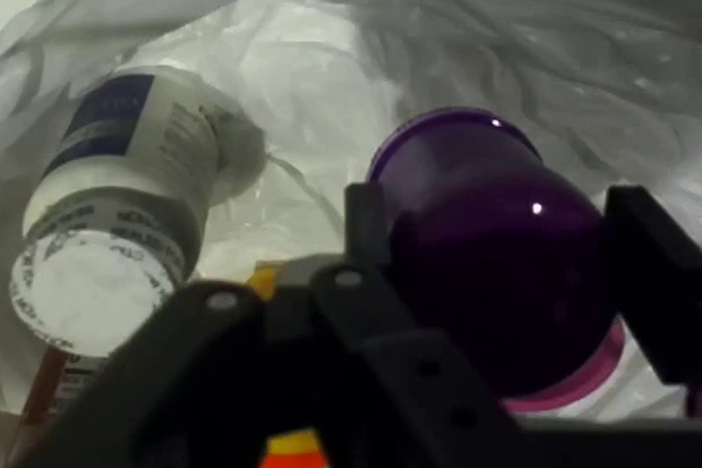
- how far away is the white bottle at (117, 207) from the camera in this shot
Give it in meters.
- That's 0.201 meters.
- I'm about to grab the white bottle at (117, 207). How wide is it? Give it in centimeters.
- About 4.6 centimeters.
